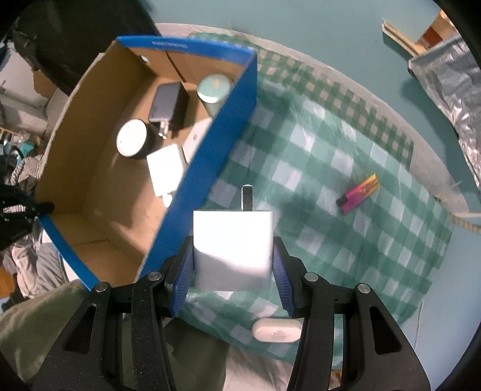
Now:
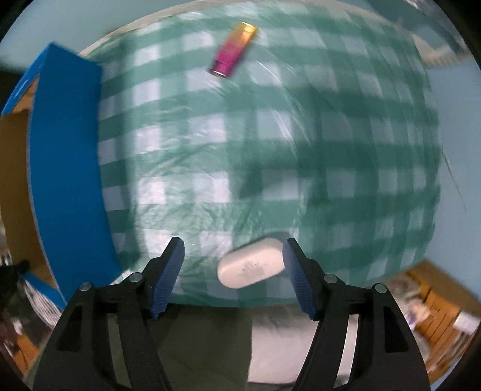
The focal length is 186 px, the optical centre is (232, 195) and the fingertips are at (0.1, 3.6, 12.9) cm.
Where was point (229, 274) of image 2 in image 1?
[263, 332]
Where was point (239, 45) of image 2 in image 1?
[363, 195]
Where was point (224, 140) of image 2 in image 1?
[314, 254]
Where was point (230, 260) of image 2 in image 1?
[268, 323]
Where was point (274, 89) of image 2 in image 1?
[359, 237]
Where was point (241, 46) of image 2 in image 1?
[364, 196]
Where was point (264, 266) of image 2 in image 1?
[287, 335]
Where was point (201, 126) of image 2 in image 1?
[309, 237]
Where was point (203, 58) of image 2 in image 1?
[338, 183]
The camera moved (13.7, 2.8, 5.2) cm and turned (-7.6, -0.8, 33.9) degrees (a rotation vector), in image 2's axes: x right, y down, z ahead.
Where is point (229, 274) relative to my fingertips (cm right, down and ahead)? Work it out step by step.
Match in image 1: (263, 332)
Lens distortion: too large to triangulate
Depth by eye ≈ 16.5 cm
Right of the camera ≈ -0.3 cm
Down from the camera ≈ 7.5 cm
Offset = (right, down, depth) - fingertips = (-0.3, 7.5, 16.5) - (0.1, 3.6, 12.9) = (-0.4, 3.9, 3.6) cm
Would the fingertips close on that exact spot? no
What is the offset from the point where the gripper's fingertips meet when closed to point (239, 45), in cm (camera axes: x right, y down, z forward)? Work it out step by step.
Match in image 1: (363, 195)
Lens distortion: too large to triangulate
Depth by eye ≈ 14.6 cm
Right of the camera ≈ 0.7 cm
Down from the camera ≈ -15.4 cm
Offset = (right, down, depth) - fingertips = (0.7, -15.4, 14.6) - (0.1, 3.6, 12.9) = (0.6, -19.0, 1.7) cm
Would the fingertips close on that exact spot? no
